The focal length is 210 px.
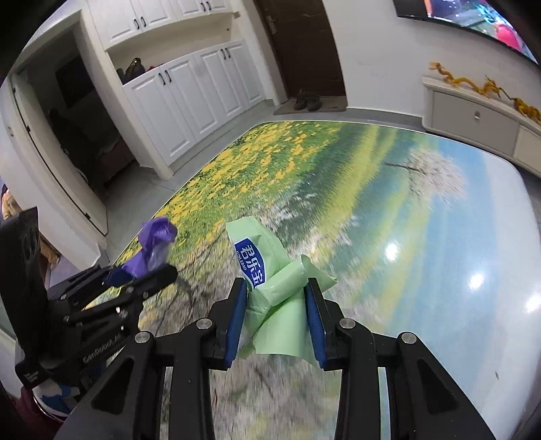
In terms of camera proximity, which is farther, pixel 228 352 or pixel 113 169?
pixel 113 169

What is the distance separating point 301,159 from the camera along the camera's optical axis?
29.9 cm

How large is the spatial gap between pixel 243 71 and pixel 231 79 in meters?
0.204

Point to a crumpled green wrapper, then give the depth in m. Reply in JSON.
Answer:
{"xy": [267, 271], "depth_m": 0.115}

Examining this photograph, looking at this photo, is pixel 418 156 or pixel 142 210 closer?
pixel 418 156

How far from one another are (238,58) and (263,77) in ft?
1.251

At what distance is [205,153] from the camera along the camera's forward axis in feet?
5.535

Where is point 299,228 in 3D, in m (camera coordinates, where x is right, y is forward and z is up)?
(0.024, 0.213, 0.001)

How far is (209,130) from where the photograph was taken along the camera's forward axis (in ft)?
5.641

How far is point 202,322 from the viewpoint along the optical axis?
7.7 centimetres

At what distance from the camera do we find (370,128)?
308 millimetres

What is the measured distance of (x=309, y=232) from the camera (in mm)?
206

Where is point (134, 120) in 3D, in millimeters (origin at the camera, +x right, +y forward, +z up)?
(-1064, 1148, 828)

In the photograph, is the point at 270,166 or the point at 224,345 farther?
the point at 270,166

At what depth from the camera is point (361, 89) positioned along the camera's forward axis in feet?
3.798

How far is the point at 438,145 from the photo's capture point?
0.233m

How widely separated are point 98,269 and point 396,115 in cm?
166.8

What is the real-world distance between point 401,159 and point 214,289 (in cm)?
28.0
